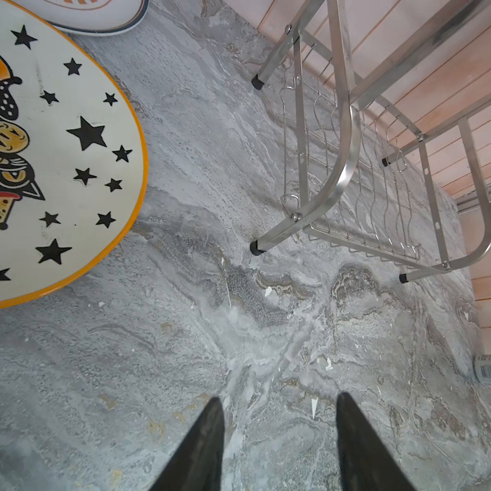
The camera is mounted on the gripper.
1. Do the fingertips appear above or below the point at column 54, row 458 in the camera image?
Above
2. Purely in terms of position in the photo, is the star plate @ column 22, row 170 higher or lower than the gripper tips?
Higher
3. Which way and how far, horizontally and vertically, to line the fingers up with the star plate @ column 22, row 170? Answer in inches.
Left 7.2 inches, up 1.9 inches
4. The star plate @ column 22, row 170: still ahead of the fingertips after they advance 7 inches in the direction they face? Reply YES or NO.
NO
